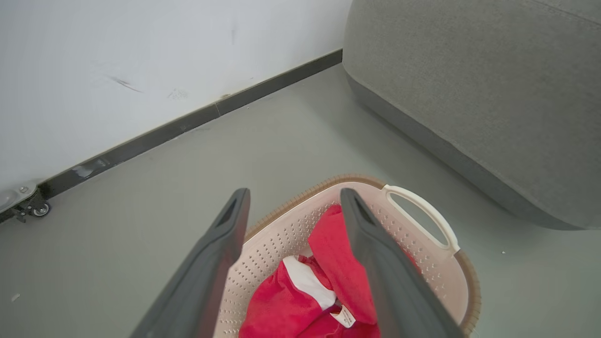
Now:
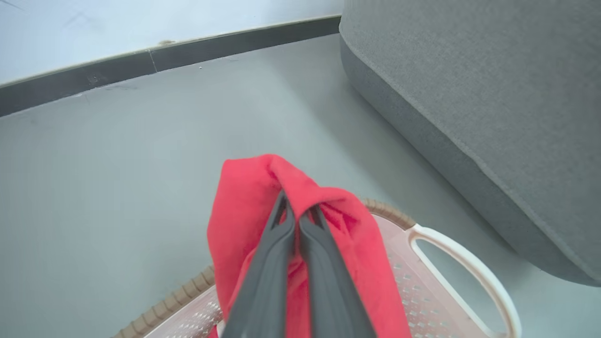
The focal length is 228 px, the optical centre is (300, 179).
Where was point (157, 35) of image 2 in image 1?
[218, 92]
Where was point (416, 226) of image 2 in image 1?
[386, 185]
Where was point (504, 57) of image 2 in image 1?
[445, 69]
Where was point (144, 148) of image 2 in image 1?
[220, 167]
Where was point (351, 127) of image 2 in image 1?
[363, 133]
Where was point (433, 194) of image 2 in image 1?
[435, 175]
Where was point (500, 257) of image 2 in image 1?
[501, 220]
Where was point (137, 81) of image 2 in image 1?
[209, 125]
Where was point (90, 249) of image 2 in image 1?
[197, 231]
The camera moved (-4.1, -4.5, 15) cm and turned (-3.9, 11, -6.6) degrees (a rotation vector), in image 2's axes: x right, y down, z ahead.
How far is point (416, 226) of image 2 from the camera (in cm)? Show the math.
In image 1: (386, 185)
Lens distortion: small
Without the rotation = (386, 185) rotated by (3.9, -11, 6.6) degrees = (339, 176)
Shift in x = 339 - 416 = -77 px
Pixels from centre = 339 - 300 = 39 px
Depth = (focal length × move right - pixels from centre × move ahead) / shift = (228 × (-4.1) - 39 × 15) / (-77) = (-934.8 - 585) / (-77) = -1519.8 / (-77) = 19.7 cm
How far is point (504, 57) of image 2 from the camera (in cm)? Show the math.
In image 1: (445, 69)
Lens distortion: too large to triangulate
Depth ≈ 23.8 cm
